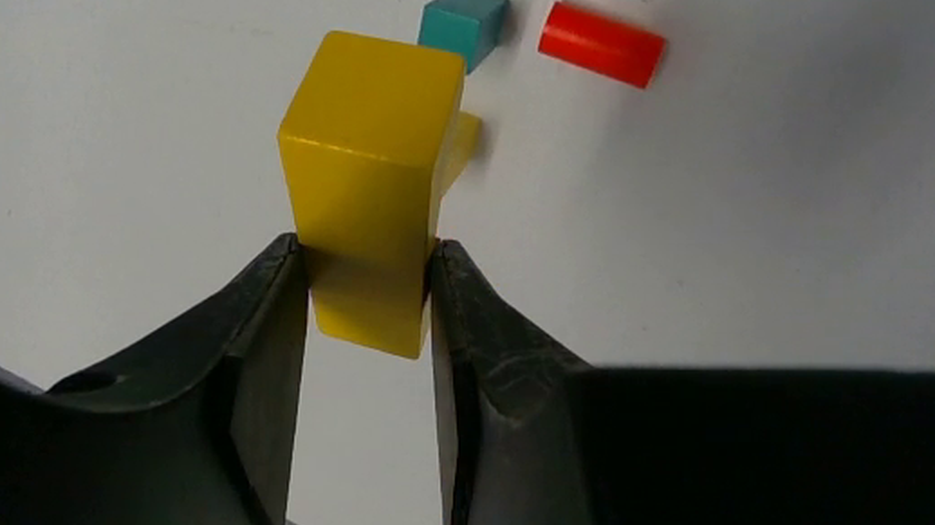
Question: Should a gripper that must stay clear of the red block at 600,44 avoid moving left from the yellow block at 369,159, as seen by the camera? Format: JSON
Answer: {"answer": "no"}

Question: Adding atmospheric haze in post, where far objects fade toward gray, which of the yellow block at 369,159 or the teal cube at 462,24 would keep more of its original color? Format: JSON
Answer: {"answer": "the yellow block"}

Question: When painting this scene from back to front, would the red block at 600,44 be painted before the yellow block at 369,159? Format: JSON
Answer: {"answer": "yes"}

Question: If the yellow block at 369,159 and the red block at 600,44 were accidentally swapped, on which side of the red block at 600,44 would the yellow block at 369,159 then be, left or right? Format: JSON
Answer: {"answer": "right"}

